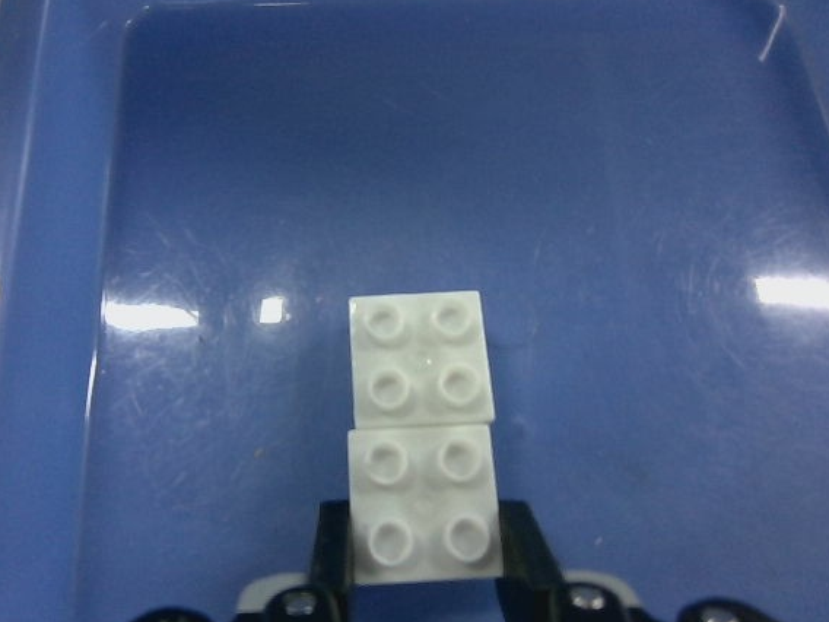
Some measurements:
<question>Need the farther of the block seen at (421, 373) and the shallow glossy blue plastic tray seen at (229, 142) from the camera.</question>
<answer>The shallow glossy blue plastic tray</answer>
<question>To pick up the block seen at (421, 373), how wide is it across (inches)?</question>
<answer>About 1.3 in</answer>
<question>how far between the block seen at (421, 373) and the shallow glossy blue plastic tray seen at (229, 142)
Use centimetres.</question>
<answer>About 9.7 cm</answer>
